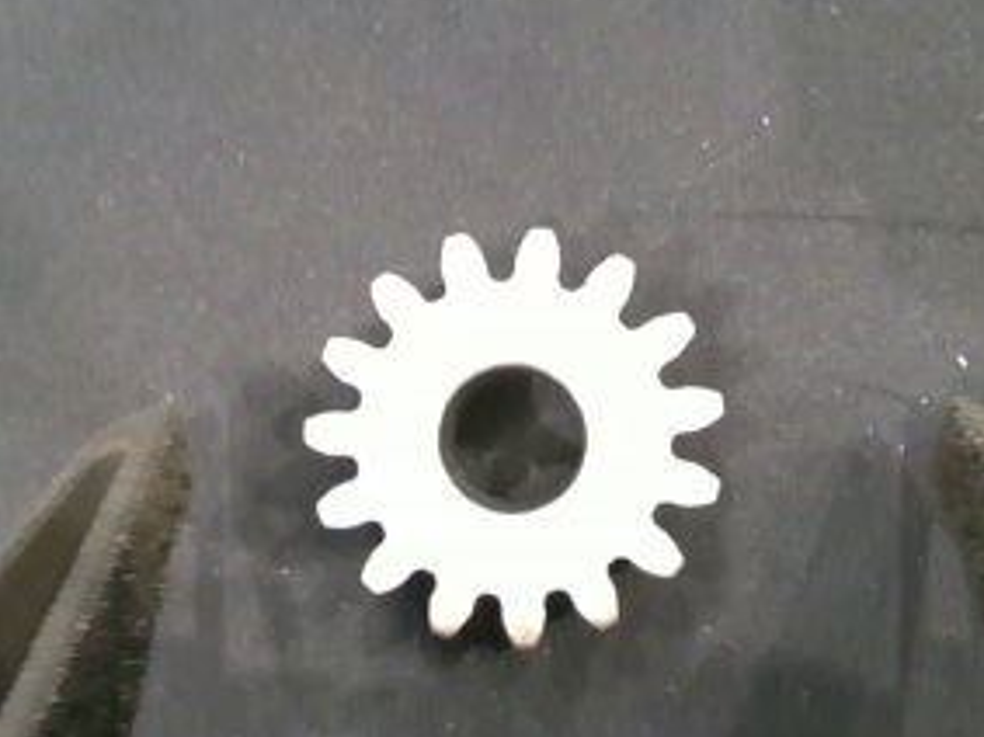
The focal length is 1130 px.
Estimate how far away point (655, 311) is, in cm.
13.6
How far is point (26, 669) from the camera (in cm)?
8.6
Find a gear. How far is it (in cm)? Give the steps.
Pixel: (505, 325)
Endpoints: (307, 429), (668, 445)
Size in the image = √((668 - 307)² + (445 - 429)²) = 361 px
Physical size ≈ 3.7 cm
Distance = focal length × physical size / size in the image = 1130 × 3.7 / 361 = 11.6 cm
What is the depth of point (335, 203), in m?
0.139
